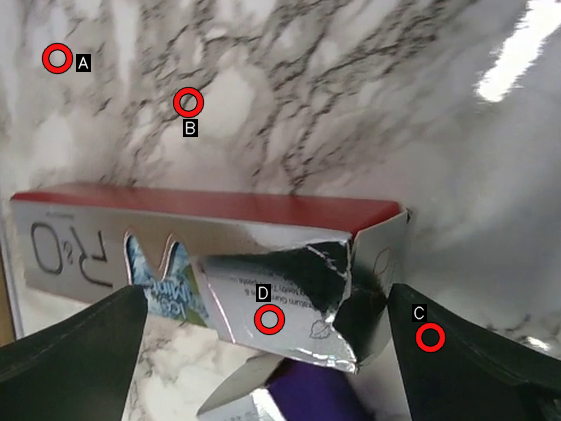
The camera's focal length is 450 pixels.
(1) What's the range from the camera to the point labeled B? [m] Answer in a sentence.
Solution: The camera sees the point labeled B at a depth of 0.195 m.
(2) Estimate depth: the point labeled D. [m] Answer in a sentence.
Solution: The depth of the point labeled D is 0.140 m.
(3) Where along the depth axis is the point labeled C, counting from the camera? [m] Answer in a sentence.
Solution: The camera depth at the point labeled C is 0.105 m.
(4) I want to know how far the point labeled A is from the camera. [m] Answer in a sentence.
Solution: The distance from the camera to the point labeled A is 0.235 m.
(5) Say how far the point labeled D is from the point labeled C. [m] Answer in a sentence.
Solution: The point labeled D and the point labeled C sit about 0.053 m from each other.
